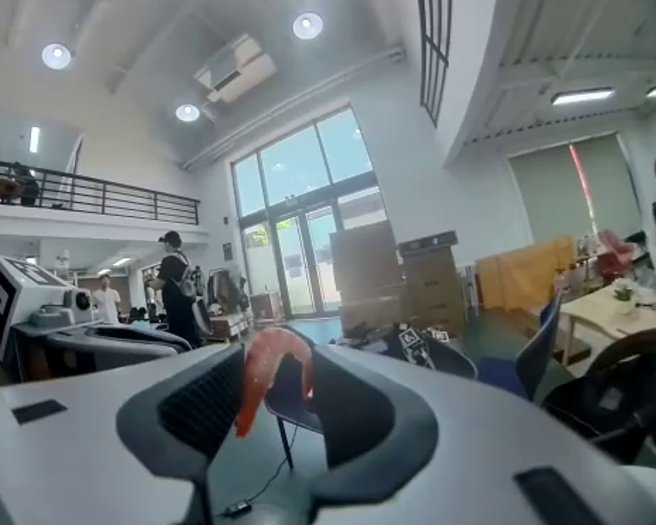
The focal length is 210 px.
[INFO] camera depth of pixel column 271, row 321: 4.57 metres.
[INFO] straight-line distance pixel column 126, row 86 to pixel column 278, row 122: 3.81 metres.
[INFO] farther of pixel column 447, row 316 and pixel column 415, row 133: Pixel column 415, row 133.
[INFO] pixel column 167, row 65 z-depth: 2.54 metres.
